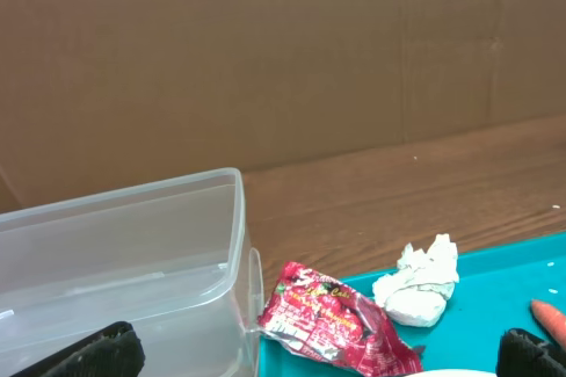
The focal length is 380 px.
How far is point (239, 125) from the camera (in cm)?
59.1
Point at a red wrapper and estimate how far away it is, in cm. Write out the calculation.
Location: (323, 319)
Edge pixels: (271, 295), (421, 368)
Size in pixels = sqrt((421 - 271)**2 + (368 - 295)**2) = 167 px
Real size ~ 12.5 cm
Distance from the camera = focal length * real size / size in pixels = 380 * 12.5 / 167 = 28.4 cm
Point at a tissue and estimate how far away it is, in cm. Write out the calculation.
Location: (413, 291)
Edge pixels: (392, 317), (455, 244)
Size in pixels = sqrt((455 - 392)**2 + (317 - 244)**2) = 96 px
Real size ~ 7.8 cm
Distance from the camera = focal length * real size / size in pixels = 380 * 7.8 / 96 = 30.9 cm
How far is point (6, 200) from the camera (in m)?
0.616
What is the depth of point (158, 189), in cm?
36.0
